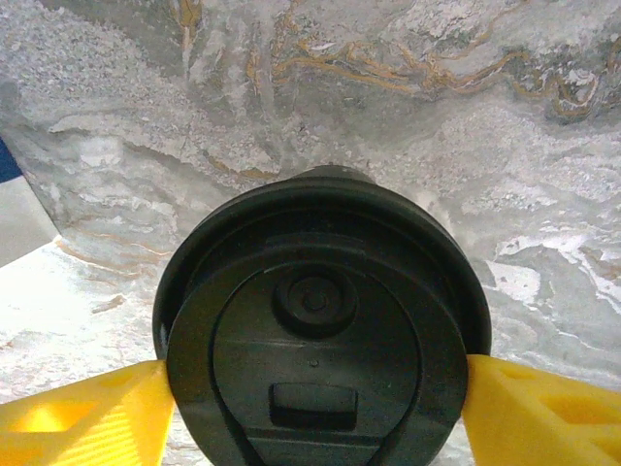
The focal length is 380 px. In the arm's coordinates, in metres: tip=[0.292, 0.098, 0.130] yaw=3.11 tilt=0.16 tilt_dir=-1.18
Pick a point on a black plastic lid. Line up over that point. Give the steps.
Black plastic lid: at (315, 340)
Where the gripper would land: (316, 377)
Error right in the picture ≈ 0.001 m
Error up in the picture ≈ 0.012 m
Picture right, in the arm's axes = (cos(yaw), sin(yaw)) = (cos(3.11), sin(3.11)) = (-1.000, 0.032)
Picture up, in the arm's axes = (-sin(yaw), cos(yaw)) = (-0.032, -1.000)
Move = error right · picture right + error up · picture up = 0.001 · (-1.000, 0.032) + 0.012 · (-0.032, -1.000) = (-0.001, -0.012) m
Goal = tip + move = (0.292, 0.098) + (-0.001, -0.012) = (0.291, 0.086) m
Length of the move = √((-0.001)² + (-0.012)²) = 0.012 m
Lined up already (within 0.02 m)? 0.012 < 0.02, so yes
